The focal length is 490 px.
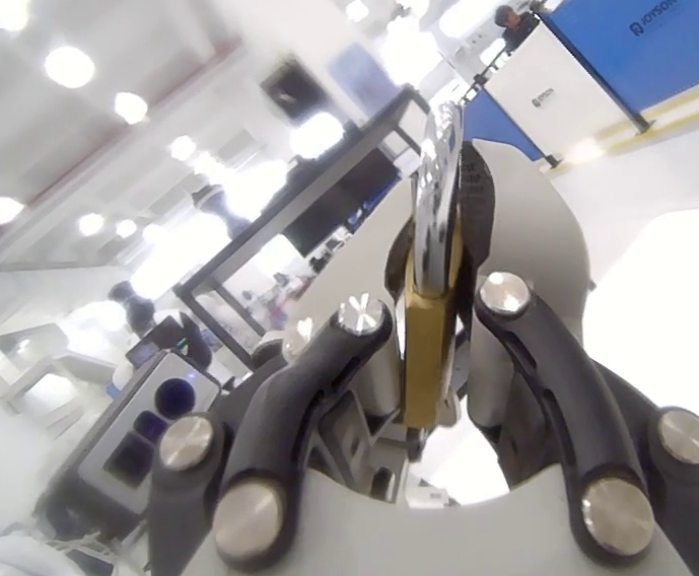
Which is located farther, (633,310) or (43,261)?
(43,261)

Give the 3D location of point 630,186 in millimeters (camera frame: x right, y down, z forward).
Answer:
(1609, -560, 2543)

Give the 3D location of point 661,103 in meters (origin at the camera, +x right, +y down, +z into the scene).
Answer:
(1.925, -1.114, 2.592)

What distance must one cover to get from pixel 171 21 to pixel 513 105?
9.209 ft

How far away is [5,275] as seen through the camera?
5529 mm

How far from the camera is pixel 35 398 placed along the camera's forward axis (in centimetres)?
568.9

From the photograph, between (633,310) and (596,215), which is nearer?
(633,310)

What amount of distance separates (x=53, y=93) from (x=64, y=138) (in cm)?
63.9

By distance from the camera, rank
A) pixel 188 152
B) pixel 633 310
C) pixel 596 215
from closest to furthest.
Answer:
pixel 633 310
pixel 596 215
pixel 188 152

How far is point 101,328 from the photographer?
20.384ft

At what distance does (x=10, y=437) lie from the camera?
5377 millimetres

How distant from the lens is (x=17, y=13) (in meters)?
2.90

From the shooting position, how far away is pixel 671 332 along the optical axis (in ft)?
1.46

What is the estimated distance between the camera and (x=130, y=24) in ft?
11.84

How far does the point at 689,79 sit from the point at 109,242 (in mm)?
6055

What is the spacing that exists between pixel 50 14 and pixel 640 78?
3.77m

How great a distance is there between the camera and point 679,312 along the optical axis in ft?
1.48

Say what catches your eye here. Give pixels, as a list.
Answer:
- brass padlock (429, 324)
